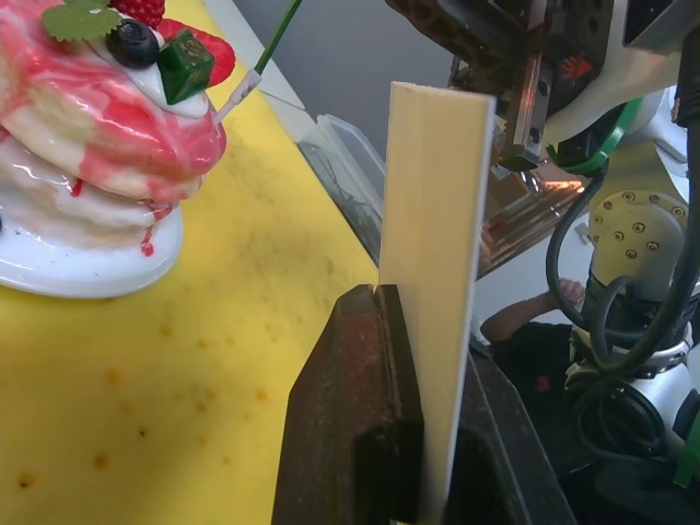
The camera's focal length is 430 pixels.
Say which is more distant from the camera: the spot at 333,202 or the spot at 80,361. the spot at 333,202
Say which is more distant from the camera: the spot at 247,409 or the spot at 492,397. the spot at 247,409
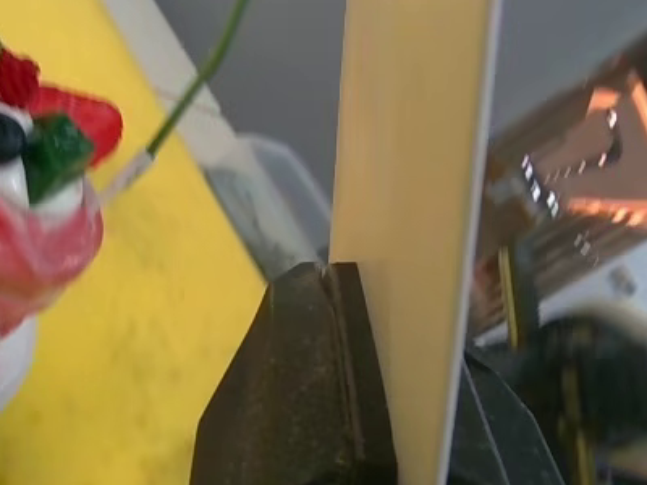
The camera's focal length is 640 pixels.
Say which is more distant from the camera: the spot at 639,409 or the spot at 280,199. the spot at 280,199
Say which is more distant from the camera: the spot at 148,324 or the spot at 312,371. the spot at 148,324
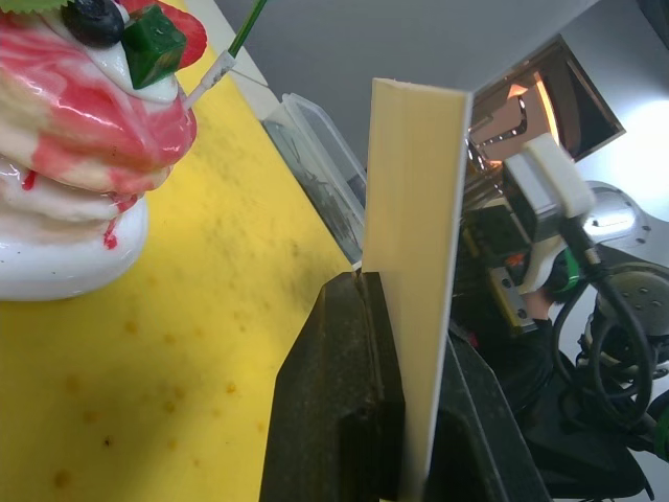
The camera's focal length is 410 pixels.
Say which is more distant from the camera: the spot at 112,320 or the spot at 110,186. the spot at 112,320
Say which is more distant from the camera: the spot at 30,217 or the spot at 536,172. the spot at 536,172
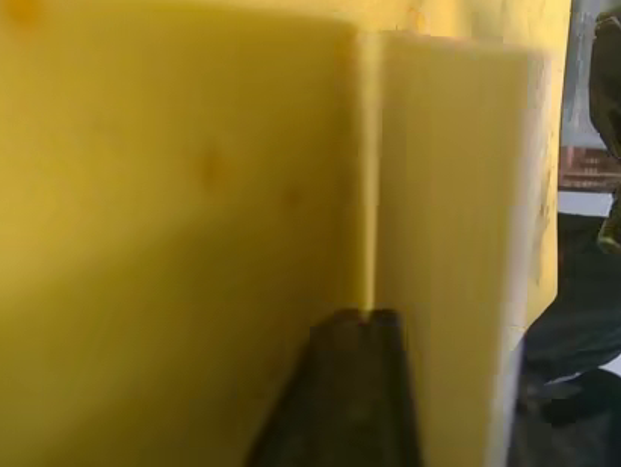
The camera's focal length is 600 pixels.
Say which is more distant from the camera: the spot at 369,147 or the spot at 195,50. the spot at 369,147
